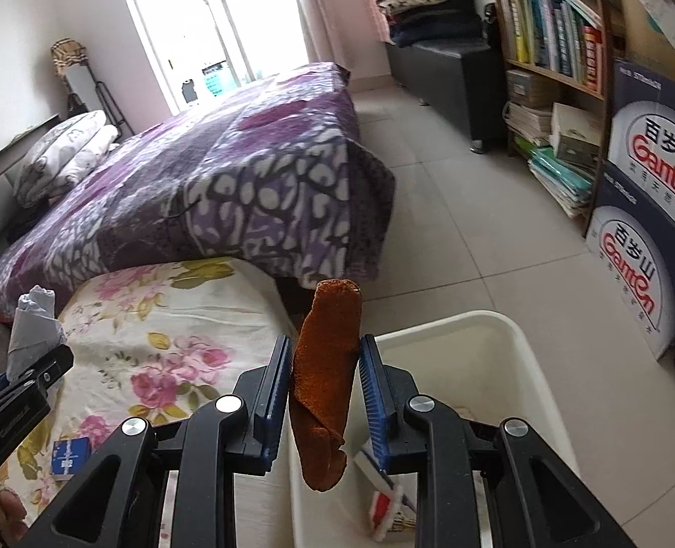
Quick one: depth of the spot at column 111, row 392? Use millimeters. 320
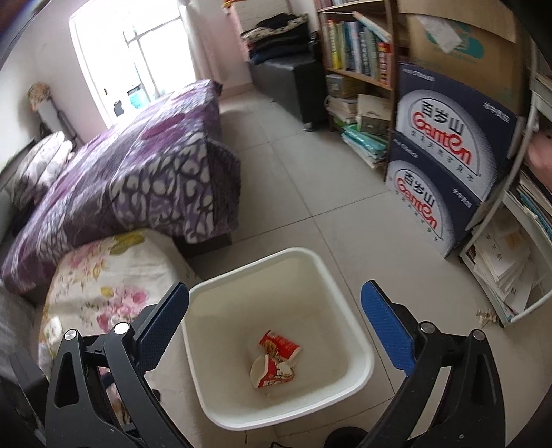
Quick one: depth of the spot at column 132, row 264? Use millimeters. 370
